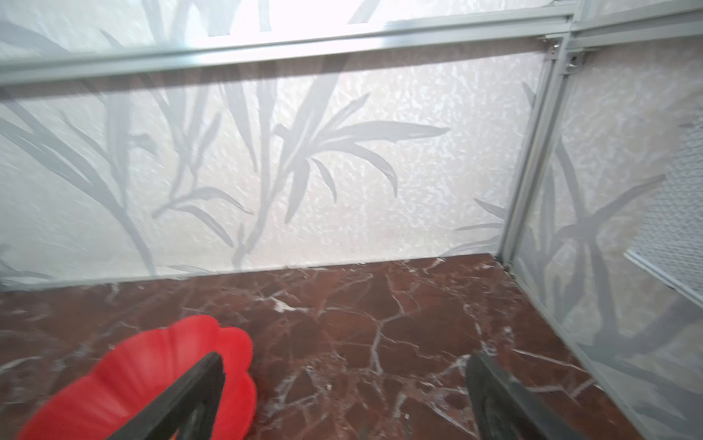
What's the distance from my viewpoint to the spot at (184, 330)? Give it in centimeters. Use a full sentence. Along the camera's viewing axis, the spot at (184, 330) is 37.7 cm out.
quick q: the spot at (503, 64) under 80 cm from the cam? Yes.
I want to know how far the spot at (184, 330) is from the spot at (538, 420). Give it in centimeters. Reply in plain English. Straight-line distance, the spot at (184, 330) to the spot at (538, 420): 44.1 cm.
